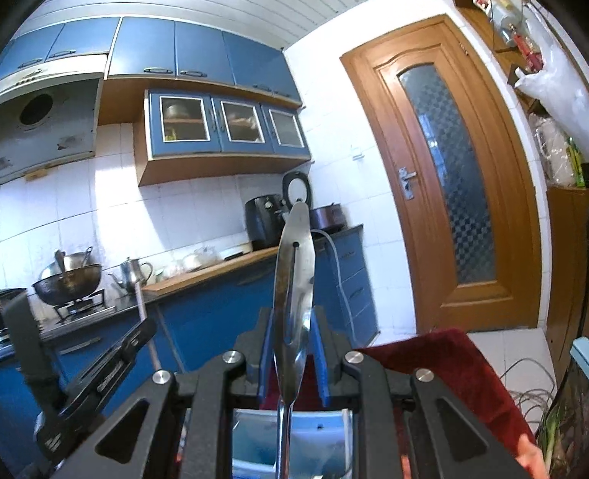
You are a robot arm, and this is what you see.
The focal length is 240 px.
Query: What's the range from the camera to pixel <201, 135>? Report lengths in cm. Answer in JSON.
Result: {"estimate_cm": 99.8}
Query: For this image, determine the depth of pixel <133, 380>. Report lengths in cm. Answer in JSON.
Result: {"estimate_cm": 46.8}
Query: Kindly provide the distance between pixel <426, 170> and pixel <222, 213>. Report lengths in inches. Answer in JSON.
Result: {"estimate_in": 47.6}
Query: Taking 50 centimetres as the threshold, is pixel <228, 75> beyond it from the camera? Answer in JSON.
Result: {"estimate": true}
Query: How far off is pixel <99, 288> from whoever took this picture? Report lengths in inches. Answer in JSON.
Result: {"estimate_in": 31.0}
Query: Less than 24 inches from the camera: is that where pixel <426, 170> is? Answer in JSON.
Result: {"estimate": false}
